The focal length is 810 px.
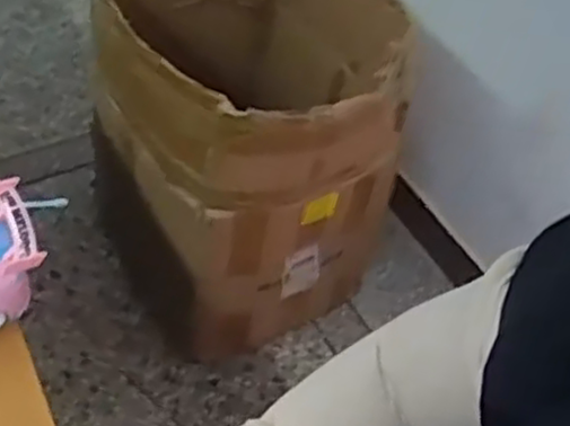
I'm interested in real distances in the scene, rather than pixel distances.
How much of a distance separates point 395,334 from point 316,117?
62.9 centimetres

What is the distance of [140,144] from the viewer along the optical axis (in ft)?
3.560

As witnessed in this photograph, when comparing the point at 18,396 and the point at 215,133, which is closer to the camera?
the point at 18,396

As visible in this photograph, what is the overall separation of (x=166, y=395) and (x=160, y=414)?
0.038 m

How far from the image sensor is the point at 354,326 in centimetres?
137.5

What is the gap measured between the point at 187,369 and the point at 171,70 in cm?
56.4

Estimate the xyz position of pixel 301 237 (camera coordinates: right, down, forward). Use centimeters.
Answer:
(2.2, 3.5, 119.2)

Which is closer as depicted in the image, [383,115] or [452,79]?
[383,115]

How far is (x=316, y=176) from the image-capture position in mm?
1097

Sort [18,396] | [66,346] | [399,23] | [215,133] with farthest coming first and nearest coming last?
[66,346]
[399,23]
[215,133]
[18,396]

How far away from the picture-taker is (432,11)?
3.582ft

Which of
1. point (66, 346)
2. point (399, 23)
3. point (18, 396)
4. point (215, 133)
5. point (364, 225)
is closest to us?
point (18, 396)

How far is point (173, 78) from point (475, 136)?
20.71 inches

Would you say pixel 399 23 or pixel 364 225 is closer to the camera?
pixel 399 23

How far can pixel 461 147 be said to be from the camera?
1.279 meters

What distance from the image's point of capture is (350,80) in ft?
4.012

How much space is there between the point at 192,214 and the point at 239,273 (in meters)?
0.138

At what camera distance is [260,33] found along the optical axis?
1344mm

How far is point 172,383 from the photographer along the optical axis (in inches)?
51.44

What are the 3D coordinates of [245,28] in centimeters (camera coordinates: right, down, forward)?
(-6.7, -30.5, 133.1)

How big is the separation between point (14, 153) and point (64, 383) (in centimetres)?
42.4

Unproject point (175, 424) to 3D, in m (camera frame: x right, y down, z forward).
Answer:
(-0.173, 0.332, 1.261)

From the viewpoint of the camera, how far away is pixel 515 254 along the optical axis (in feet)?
1.062
